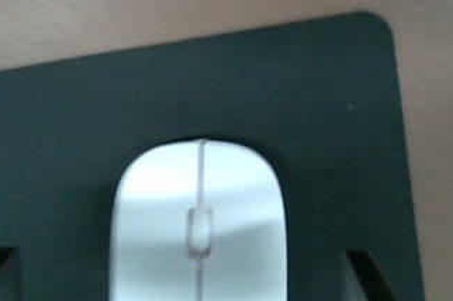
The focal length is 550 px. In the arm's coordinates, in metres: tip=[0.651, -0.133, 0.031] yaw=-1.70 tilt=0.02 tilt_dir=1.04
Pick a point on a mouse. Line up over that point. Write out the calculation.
Mouse: at (197, 289)
Spot straight below the gripper: (183, 269)
Offset right in the image: about 0.004 m
Offset up in the image: about -0.007 m
Image right, in the arm's axes = (cos(yaw), sin(yaw)) = (cos(-1.70), sin(-1.70)) = (-0.129, -0.992)
Image up, in the arm's axes = (-sin(yaw), cos(yaw)) = (0.992, -0.129)
Move = offset right * image right + offset up * image up = 0.004 * (-0.129, -0.992) + (-0.007) * (0.992, -0.129) = (-0.007, -0.003) m
Target = tip + move = (0.651, -0.133) + (-0.007, -0.003) = (0.644, -0.136) m
Distance to move = sqrt((-0.007)^2 + (-0.003)^2) = 0.008 m
Lined up before moving (within 0.02 m)? 0.008 < 0.02, so yes
